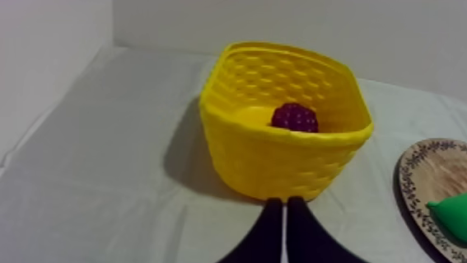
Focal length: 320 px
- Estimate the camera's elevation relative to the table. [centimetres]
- The camera is at 28.6 centimeters.
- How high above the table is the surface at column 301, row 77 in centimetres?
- Its height is 6.6 centimeters.
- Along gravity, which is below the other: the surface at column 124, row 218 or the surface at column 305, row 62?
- It's the surface at column 124, row 218.
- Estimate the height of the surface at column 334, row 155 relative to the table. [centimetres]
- It's 9.0 centimeters up.
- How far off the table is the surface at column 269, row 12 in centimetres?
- It's 11.2 centimeters up.
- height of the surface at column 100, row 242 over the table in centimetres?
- Its height is 0.0 centimeters.
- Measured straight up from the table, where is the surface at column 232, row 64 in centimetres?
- Its height is 8.3 centimeters.
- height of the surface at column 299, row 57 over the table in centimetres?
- Its height is 9.7 centimeters.
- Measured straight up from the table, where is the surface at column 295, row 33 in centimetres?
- Its height is 7.4 centimeters.
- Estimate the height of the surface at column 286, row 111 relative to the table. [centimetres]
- It's 5.2 centimeters up.
